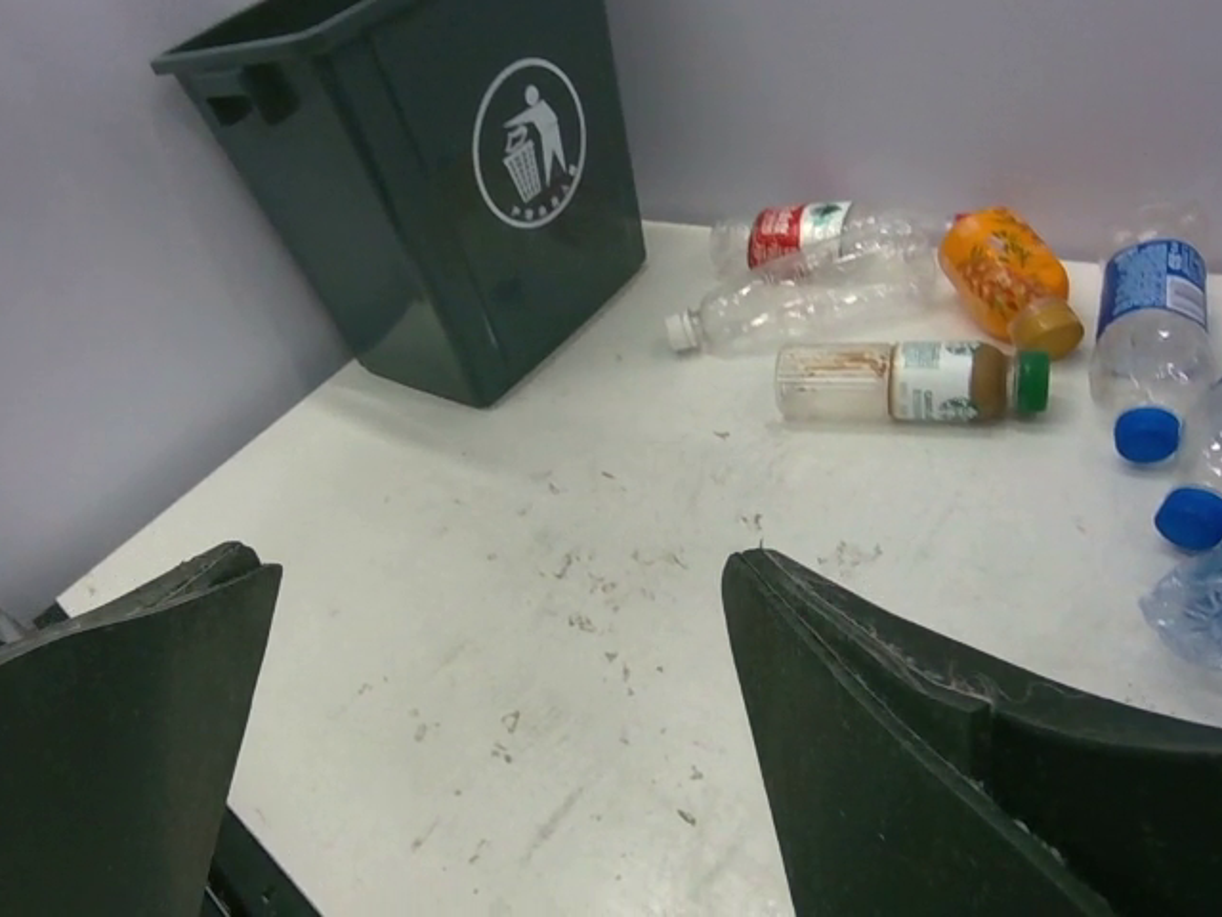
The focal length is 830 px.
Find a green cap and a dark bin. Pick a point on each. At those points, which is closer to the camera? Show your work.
Green cap: pixel (1032, 373), depth ≈ 51.6 cm
Dark bin: pixel (413, 119), depth ≈ 58.7 cm
Compare the depths: 51.6 < 58.7
Answer: green cap
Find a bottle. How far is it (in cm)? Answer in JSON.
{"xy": [1156, 371], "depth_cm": 49.3}
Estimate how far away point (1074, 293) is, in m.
0.621
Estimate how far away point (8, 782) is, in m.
0.071
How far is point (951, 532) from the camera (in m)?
0.498
